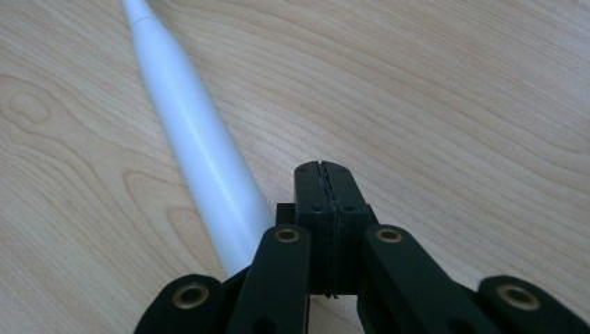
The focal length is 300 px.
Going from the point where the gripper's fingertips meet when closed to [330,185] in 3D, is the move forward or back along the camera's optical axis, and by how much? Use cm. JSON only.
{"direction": "back", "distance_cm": 2.2}

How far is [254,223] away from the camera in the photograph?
0.312 ft

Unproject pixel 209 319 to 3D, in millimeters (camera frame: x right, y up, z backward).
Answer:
(-14, -25, -50)

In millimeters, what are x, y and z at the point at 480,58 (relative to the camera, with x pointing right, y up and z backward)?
(100, 58, -161)

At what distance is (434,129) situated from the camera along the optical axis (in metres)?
0.145

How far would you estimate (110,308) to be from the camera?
0.118 m

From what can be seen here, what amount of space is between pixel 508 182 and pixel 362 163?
0.216ft

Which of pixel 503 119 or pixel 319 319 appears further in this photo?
pixel 503 119

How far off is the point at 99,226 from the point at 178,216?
34 millimetres

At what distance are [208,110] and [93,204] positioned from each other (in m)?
0.066

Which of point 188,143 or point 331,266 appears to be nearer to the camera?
point 331,266

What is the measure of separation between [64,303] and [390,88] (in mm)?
172

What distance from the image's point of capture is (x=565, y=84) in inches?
6.07

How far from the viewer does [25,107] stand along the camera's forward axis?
0.152 m

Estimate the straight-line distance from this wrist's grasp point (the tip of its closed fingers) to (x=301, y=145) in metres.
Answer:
0.035

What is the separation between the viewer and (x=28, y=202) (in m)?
0.134

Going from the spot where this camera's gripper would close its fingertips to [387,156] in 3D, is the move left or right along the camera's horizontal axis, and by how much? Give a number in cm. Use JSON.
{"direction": "right", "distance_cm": 3.4}

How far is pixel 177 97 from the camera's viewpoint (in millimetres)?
136

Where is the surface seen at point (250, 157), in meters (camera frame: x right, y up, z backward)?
(-0.021, 0.004, -0.141)

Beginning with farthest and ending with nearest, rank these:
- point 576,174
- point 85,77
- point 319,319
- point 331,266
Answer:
1. point 85,77
2. point 576,174
3. point 319,319
4. point 331,266

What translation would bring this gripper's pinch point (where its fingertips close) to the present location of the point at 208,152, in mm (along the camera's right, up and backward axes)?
(-45, 13, -14)

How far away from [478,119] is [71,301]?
195mm

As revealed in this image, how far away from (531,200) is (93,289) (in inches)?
7.43

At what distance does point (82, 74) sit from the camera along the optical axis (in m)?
0.159

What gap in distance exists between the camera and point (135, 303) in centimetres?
11.9

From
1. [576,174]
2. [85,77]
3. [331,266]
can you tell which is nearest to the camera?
[331,266]
